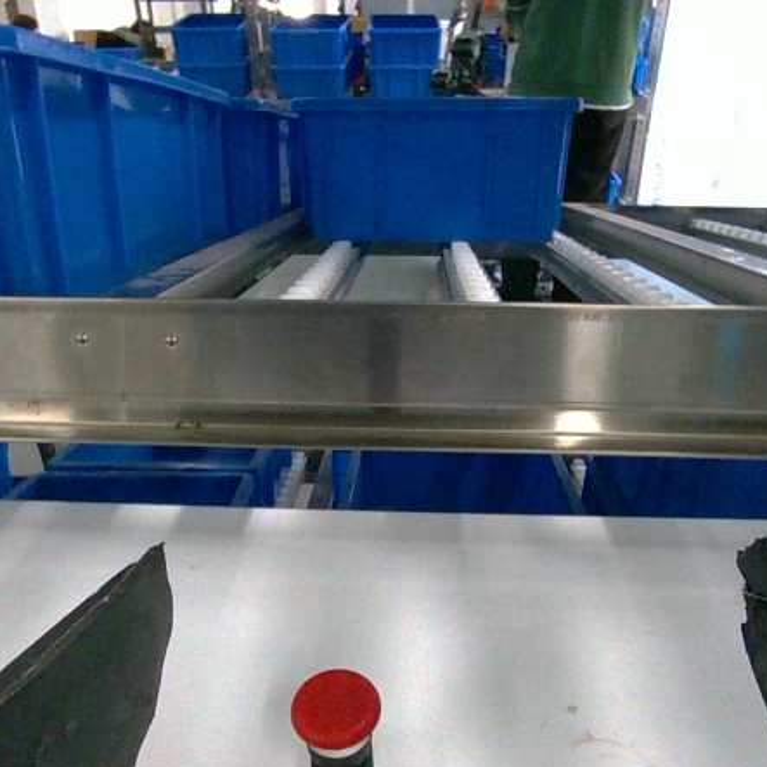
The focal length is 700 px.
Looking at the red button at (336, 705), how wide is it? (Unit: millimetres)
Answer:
Roughly 37 millimetres
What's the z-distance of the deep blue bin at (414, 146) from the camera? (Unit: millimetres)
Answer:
Roughly 868 millimetres
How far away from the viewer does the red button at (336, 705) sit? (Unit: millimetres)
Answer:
Roughly 298 millimetres
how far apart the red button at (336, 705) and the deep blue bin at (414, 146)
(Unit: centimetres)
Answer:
Roughly 74.4 centimetres
